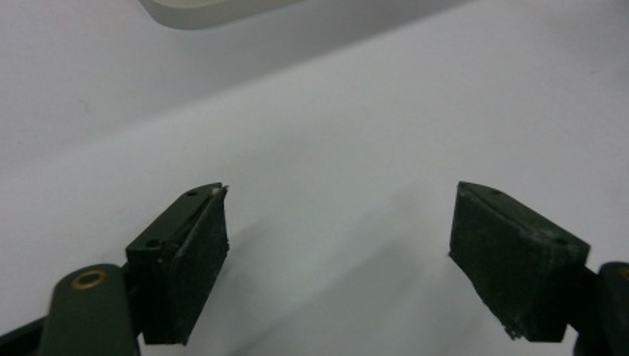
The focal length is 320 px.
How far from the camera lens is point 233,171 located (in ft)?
0.419

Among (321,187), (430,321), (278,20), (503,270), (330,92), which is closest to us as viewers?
(503,270)

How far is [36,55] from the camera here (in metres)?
0.149

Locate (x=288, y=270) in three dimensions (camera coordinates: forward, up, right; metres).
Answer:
(0.109, -0.031, -0.009)

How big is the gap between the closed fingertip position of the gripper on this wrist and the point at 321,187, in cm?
1.7

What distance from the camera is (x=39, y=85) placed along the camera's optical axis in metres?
0.140

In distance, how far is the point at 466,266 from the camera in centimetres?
8.8

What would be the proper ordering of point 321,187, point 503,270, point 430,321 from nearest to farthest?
point 503,270
point 430,321
point 321,187

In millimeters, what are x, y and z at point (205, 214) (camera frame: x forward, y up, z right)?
(74, -8, -25)

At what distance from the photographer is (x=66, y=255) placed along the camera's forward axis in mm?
102

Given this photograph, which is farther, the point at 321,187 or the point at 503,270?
the point at 321,187

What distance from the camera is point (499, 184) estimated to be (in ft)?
0.461

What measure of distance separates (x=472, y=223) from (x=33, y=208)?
140 mm

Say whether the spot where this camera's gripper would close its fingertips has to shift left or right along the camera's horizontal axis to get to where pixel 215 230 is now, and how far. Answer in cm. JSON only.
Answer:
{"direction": "left", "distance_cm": 3.5}

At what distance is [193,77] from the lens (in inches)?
6.04

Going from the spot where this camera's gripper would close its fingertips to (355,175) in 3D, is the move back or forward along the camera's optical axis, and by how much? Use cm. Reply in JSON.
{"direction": "forward", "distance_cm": 2.0}

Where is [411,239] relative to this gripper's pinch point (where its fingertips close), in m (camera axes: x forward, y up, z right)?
(0.007, -0.016, 0.027)

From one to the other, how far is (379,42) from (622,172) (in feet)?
0.454

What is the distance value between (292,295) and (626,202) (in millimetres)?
155

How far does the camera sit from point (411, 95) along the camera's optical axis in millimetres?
165

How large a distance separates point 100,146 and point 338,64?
0.118 metres

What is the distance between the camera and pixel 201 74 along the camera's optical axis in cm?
15.5

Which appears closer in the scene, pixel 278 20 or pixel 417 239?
pixel 417 239

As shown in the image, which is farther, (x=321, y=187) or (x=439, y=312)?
(x=321, y=187)

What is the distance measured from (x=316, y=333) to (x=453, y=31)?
19.5 cm

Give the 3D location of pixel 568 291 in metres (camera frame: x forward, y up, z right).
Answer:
(0.064, -0.023, 0.051)

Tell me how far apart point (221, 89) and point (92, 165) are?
62 mm
